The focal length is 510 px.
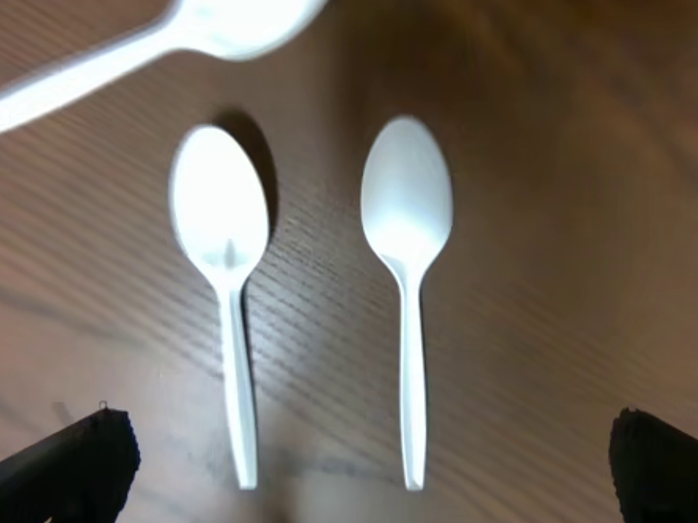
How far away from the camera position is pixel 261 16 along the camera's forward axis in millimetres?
189

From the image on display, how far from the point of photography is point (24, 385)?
0.786 feet

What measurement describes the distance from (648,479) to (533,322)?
5.78 inches

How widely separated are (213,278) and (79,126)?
0.268 feet

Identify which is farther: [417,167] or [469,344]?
[469,344]

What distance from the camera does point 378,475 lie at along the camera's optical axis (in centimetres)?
24.5

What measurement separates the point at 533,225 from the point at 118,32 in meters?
0.18

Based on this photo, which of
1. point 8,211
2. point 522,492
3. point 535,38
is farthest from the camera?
point 522,492

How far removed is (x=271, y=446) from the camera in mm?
243

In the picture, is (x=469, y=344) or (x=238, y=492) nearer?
(x=469, y=344)

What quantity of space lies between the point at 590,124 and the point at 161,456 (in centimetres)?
24.3

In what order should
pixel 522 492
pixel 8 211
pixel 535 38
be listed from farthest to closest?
pixel 522 492 → pixel 8 211 → pixel 535 38

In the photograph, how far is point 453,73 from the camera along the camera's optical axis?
20.1 centimetres

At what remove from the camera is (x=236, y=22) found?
0.626 feet

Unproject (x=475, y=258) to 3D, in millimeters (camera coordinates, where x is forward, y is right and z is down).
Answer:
(218, 55, -1)

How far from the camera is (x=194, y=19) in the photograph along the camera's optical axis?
0.19m

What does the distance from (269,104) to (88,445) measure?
0.15 meters

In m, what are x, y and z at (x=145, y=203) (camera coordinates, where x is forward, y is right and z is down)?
(0.217, -0.085, -0.024)

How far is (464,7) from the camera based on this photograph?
19.5 cm

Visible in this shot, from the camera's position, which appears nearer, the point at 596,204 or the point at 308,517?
the point at 596,204

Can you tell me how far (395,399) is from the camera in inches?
9.26

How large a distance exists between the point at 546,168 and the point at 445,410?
117mm

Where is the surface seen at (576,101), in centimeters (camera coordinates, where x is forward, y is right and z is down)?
(20.2, 9.2, -6.5)
